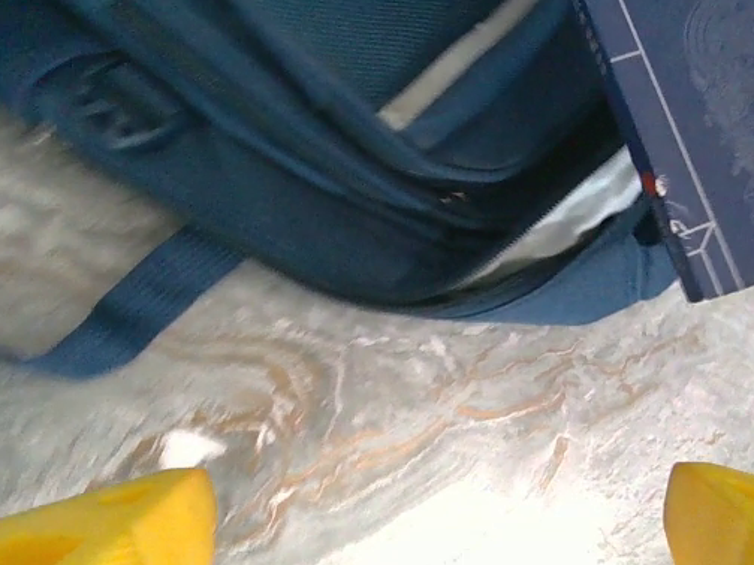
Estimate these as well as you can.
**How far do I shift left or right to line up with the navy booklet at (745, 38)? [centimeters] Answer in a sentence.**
I need to move sideways to line up with the navy booklet at (745, 38), and the move is 7.9 centimeters to the right.

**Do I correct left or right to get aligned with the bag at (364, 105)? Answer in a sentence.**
Aligning the TCP with the bag at (364, 105) requires a shift to the left.

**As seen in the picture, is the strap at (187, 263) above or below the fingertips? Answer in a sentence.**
In the picture, the strap at (187, 263) is above the fingertips.

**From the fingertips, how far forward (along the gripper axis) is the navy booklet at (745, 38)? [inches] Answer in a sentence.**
In the gripper's forward direction, the gap from the tips to the navy booklet at (745, 38) measures 3.7 inches.

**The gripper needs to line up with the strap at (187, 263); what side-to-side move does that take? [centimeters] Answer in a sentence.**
I need to move sideways to line up with the strap at (187, 263), and the move is 9.2 centimeters to the left.

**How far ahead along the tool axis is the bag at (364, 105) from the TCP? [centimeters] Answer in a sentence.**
The forward distance from the fingertips along the gripper's pointing direction to the bag at (364, 105) is 14.3 centimeters.

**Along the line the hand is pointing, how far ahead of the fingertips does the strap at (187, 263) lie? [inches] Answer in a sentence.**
The axial distance from the jaws to the strap at (187, 263) is 5.0 inches.

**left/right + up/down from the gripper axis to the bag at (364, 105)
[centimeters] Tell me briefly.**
Shift 2.6 centimeters to the left and 3.8 centimeters up.

